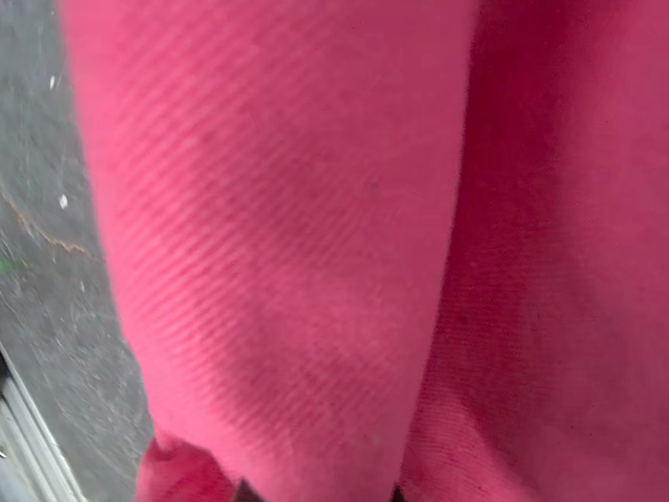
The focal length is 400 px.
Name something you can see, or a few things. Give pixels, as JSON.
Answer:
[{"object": "pants", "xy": [309, 212]}]

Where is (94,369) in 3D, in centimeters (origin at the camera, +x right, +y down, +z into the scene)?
(-14.3, 6.6, 23.2)

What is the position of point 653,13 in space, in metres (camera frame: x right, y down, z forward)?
(0.059, -0.041, 0.077)

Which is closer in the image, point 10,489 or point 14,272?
point 14,272

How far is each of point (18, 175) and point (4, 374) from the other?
15.2cm

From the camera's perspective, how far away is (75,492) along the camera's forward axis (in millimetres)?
267

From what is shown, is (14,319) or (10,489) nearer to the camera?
(14,319)

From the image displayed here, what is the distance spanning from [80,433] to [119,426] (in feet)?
0.16

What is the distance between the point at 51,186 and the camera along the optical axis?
22.4cm

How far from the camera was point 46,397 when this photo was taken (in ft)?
0.88

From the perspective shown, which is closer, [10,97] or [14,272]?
[10,97]

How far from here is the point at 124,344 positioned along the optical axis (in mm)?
213

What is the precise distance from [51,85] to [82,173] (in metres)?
0.05

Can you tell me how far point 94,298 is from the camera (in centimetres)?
22.0

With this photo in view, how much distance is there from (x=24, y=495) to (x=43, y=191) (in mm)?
238

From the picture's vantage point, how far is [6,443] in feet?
1.02

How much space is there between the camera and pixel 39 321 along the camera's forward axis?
25.5 centimetres

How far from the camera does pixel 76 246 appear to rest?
221mm
